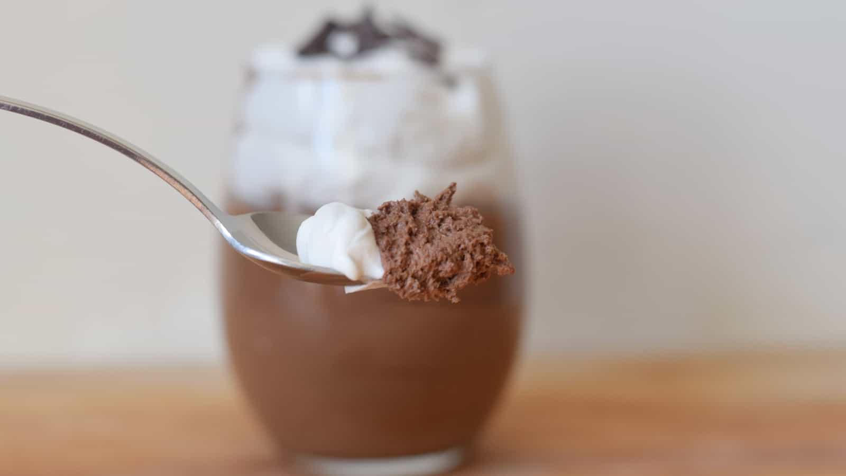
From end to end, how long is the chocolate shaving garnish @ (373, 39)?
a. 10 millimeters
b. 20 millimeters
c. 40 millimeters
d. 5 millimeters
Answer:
c
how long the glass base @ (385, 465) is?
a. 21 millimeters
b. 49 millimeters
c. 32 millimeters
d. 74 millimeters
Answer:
b
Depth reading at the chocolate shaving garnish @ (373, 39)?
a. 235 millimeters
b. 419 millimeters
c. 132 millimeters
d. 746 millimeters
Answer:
b
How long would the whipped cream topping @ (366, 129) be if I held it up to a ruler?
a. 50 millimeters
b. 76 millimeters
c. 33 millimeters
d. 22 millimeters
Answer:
b
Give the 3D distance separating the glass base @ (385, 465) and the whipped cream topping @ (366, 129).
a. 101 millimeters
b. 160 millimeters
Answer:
a
